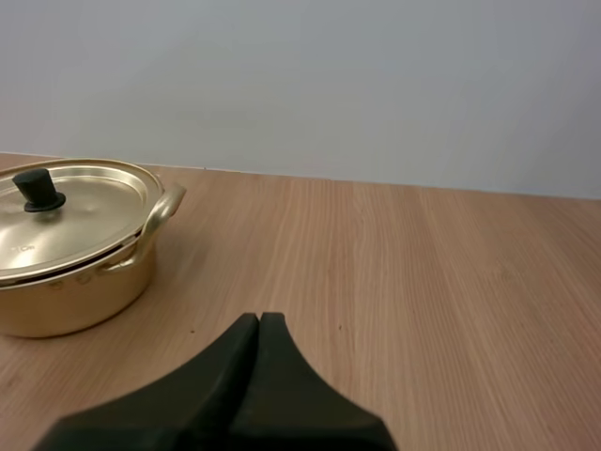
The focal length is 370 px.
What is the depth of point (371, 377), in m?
0.244
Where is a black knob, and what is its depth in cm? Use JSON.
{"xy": [34, 183], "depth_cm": 25.1}
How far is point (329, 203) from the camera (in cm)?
43.4
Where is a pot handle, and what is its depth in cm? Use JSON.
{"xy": [165, 207], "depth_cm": 24.6}
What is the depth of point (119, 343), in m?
0.259
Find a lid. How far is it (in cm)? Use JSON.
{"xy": [68, 210], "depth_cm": 26.2}
